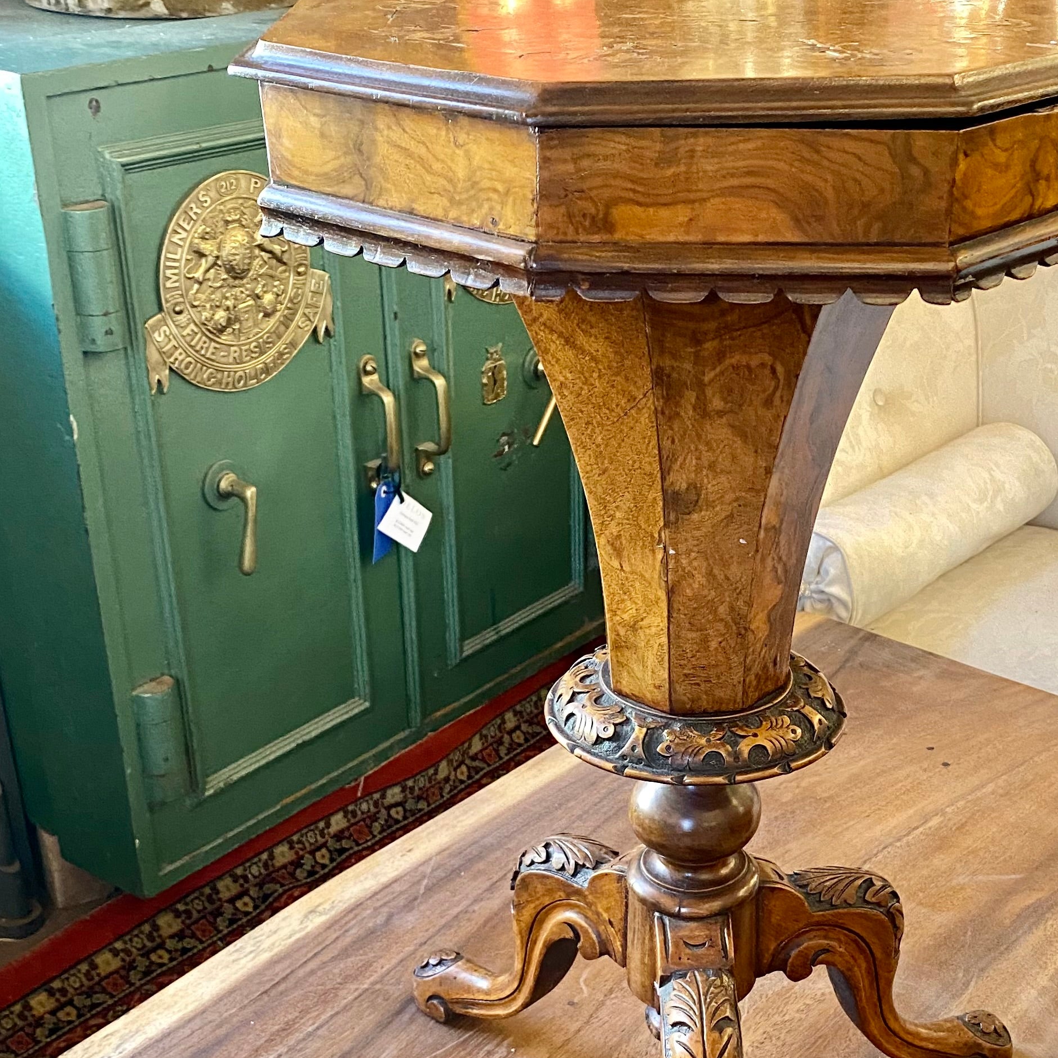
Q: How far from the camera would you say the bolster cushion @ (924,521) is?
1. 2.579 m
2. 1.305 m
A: 1
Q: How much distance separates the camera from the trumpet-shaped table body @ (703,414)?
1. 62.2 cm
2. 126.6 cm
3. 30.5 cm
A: 2
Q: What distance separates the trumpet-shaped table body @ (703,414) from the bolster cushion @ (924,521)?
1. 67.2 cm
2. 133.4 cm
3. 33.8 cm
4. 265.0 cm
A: 2
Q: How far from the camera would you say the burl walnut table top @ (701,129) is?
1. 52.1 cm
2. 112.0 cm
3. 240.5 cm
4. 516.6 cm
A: 2
